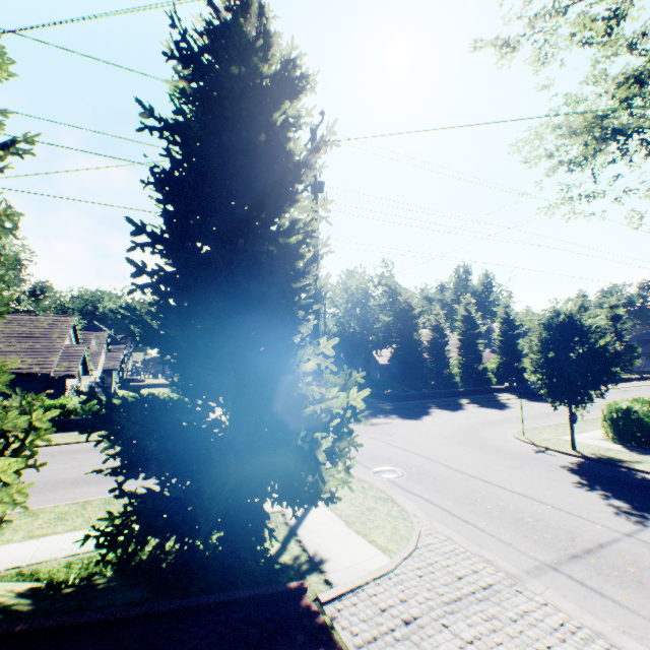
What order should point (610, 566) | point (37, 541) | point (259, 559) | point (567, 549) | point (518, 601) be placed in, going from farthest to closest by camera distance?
point (37, 541)
point (567, 549)
point (610, 566)
point (518, 601)
point (259, 559)

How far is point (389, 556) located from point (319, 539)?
155 centimetres

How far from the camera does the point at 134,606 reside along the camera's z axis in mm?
4723

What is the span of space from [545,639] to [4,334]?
104 feet

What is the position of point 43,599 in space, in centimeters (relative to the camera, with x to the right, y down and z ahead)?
(-428, 417, 493)

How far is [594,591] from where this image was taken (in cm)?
554

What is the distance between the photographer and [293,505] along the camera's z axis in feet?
17.7

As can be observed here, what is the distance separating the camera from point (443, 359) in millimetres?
33469

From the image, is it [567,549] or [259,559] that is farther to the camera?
[567,549]

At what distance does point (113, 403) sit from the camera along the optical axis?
513 cm

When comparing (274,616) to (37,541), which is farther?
(37,541)

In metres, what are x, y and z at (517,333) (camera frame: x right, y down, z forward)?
(22.52, 1.01, 38.03)

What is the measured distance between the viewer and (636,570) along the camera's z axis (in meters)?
6.07

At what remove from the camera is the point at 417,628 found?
15.9 ft

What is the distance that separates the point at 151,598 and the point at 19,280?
98.0 metres

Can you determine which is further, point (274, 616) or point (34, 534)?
point (34, 534)

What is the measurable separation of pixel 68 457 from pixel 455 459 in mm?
16239

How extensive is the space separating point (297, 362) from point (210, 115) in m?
4.35

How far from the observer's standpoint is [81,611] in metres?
4.71

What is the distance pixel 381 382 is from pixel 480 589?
2628 cm

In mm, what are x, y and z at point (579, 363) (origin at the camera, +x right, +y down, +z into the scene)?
(10036, 1502, 12820)

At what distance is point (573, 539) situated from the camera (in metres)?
7.12

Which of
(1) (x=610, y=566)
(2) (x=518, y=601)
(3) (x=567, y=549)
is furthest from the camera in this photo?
(3) (x=567, y=549)
